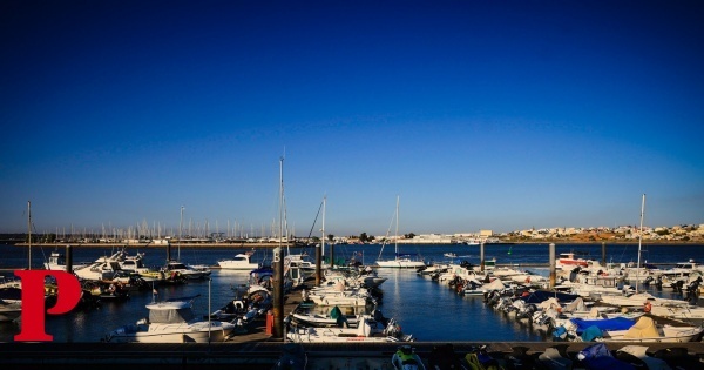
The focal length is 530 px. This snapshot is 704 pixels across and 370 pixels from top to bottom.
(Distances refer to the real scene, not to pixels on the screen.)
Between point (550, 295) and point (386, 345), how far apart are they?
924 inches

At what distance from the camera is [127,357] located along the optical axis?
16.6 m

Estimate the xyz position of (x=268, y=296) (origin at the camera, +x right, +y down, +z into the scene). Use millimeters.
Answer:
(-6194, 8229, 39312)

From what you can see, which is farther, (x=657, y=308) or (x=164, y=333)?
(x=657, y=308)

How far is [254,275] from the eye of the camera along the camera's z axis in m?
53.1

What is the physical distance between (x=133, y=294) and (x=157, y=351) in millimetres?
40098

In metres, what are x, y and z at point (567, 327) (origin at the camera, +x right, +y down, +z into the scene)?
(11.38, 7.51, 28.16)

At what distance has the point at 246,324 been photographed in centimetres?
2877

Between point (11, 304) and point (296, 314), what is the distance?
21.2 metres

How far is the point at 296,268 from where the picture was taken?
2175 inches

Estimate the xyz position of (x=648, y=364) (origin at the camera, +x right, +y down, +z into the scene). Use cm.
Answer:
(796, 483, 1431)

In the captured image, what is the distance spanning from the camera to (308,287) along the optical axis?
5069 cm

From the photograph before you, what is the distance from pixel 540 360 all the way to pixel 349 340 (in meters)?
9.85

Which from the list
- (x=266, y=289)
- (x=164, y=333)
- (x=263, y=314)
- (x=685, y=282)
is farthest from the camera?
(x=685, y=282)

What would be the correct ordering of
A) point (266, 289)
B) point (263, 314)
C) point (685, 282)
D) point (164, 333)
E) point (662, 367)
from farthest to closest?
point (685, 282)
point (266, 289)
point (263, 314)
point (164, 333)
point (662, 367)

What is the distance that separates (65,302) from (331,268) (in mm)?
44797

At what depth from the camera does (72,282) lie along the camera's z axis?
16062 mm

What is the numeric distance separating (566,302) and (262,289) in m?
22.2

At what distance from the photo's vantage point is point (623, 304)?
3838 centimetres

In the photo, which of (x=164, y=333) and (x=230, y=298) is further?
(x=230, y=298)

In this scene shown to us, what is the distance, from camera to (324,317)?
29.5 m

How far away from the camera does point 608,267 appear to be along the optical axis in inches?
2739

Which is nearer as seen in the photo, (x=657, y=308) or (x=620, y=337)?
(x=620, y=337)
